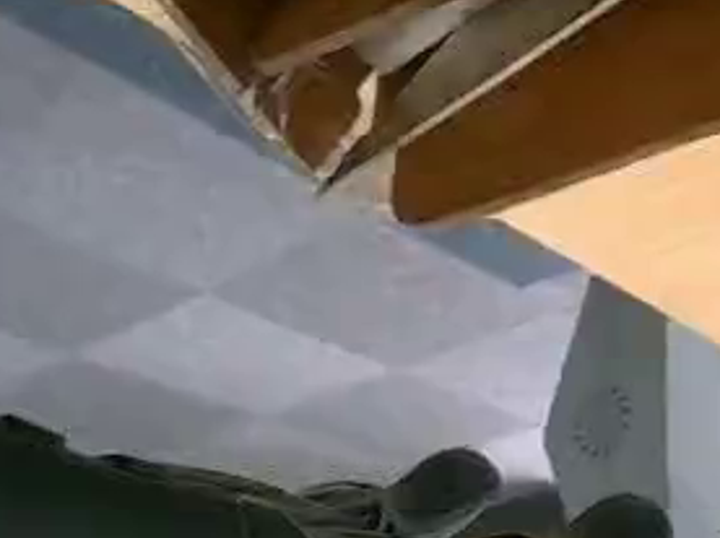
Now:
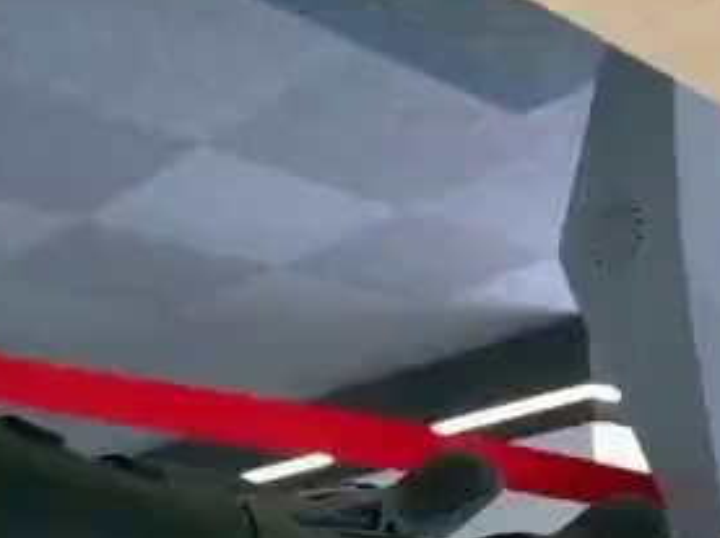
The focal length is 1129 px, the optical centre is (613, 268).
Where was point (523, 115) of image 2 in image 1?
[520, 288]
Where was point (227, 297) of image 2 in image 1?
[208, 443]
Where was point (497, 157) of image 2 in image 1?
[491, 325]
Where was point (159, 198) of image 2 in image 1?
[152, 341]
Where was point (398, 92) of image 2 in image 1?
[400, 256]
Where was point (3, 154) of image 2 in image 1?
[3, 288]
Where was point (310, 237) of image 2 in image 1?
[298, 390]
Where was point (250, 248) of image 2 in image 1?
[237, 396]
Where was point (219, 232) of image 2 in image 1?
[208, 378]
